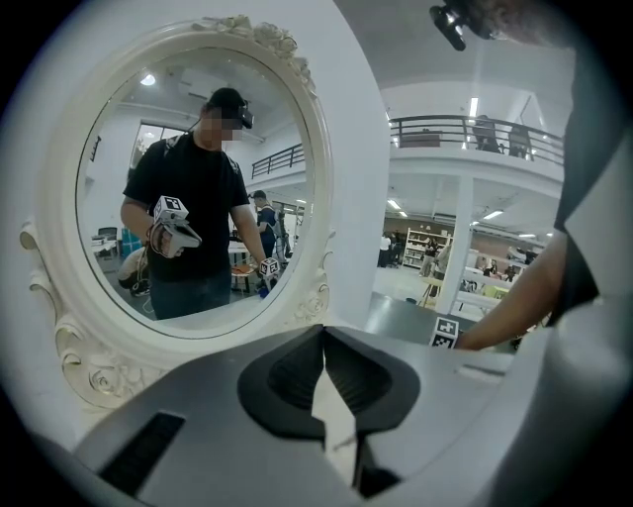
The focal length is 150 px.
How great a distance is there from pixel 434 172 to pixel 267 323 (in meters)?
3.253

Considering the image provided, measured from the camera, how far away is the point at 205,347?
0.211 metres

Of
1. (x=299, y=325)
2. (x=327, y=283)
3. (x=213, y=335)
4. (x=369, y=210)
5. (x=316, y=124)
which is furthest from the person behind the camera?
(x=369, y=210)

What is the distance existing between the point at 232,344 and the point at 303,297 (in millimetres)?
211

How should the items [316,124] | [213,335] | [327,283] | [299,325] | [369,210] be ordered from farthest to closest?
1. [369,210]
2. [327,283]
3. [299,325]
4. [316,124]
5. [213,335]

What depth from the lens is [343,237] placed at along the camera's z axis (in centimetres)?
54.3

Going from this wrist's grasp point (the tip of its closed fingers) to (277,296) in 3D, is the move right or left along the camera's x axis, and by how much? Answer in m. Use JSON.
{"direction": "left", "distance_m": 0.111}

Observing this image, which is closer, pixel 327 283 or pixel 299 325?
pixel 299 325

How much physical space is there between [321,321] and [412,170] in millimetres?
3098

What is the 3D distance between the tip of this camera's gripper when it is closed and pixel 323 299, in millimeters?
389

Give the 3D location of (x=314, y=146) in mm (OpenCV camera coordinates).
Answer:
(-12, -277, 337)

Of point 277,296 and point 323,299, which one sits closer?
point 277,296

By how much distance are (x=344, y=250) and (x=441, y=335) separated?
41.5 centimetres

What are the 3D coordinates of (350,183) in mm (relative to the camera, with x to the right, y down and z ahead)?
(119, -259, 520)

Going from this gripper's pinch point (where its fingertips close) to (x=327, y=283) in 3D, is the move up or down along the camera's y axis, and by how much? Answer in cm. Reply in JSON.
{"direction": "down", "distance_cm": 5.0}

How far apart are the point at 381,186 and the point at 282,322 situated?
3.077ft

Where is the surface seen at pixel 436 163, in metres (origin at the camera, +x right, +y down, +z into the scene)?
(2.082, -1.575, 1.992)

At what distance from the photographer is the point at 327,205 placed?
1.299 ft

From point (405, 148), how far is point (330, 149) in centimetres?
300.5

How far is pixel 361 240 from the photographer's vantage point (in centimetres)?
71.3

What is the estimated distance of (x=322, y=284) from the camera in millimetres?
467

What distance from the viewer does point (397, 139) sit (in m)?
2.499

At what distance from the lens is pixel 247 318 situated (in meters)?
0.316

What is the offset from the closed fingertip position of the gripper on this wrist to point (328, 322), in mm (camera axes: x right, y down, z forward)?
(30, 201, 408)

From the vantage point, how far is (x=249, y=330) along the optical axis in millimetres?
294

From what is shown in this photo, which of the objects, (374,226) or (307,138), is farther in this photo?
(374,226)

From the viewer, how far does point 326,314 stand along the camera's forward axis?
524 millimetres
